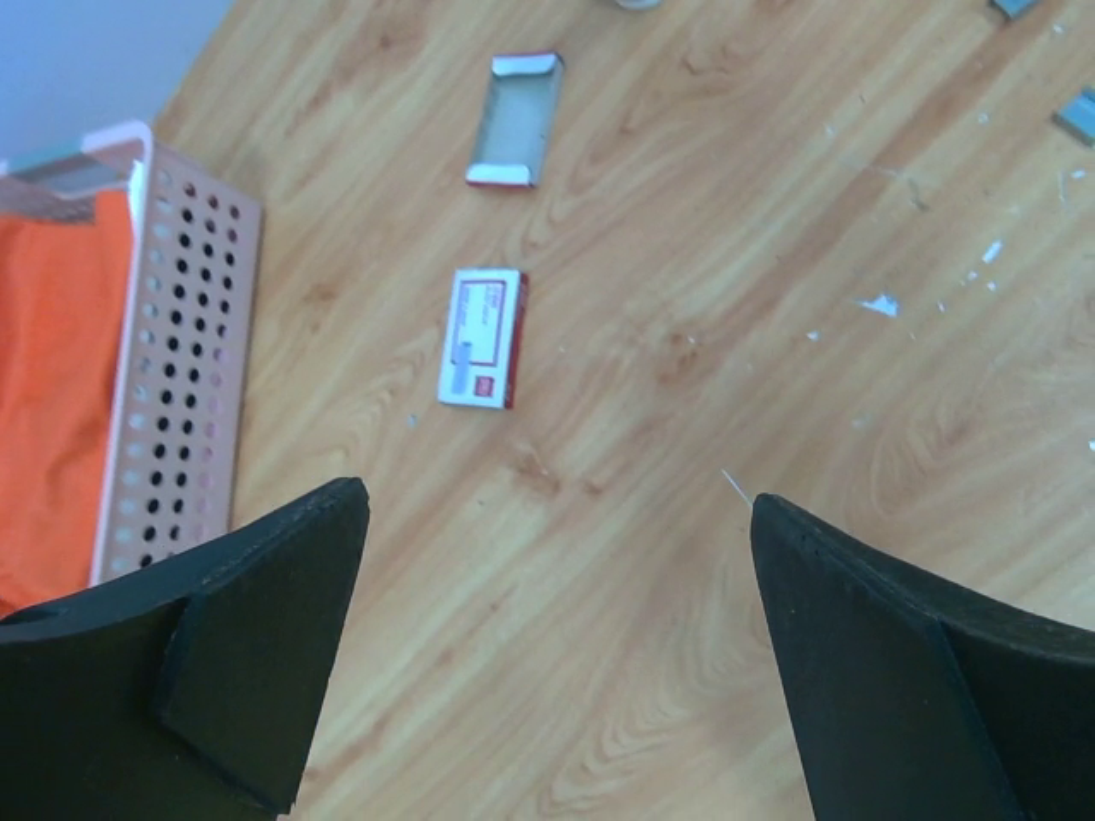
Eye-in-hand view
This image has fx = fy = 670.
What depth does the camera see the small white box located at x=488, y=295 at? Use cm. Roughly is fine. Along the camera's viewing axis, the small white box located at x=488, y=295 is 33 centimeters out.
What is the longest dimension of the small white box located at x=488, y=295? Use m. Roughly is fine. The true length of the small white box located at x=488, y=295, not its pixel size, is 0.07 meters.
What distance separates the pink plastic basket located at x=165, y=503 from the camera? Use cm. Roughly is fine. Looking through the camera, the pink plastic basket located at x=165, y=503 is about 36 centimeters away.
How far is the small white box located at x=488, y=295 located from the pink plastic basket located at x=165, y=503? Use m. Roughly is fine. The pink plastic basket located at x=165, y=503 lies at a distance from the small white box located at x=488, y=295 of about 0.21 meters.
